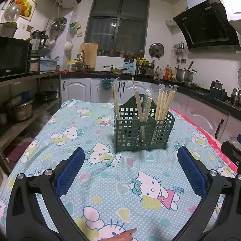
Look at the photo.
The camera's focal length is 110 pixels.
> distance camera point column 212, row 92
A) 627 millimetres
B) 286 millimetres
A
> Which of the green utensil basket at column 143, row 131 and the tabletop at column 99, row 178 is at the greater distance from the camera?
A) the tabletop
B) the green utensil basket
B
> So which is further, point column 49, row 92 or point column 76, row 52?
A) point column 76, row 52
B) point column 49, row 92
A
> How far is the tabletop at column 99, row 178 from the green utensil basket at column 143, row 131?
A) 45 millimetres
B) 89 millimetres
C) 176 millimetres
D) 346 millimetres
C
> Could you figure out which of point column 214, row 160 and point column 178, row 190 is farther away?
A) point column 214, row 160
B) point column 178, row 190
A
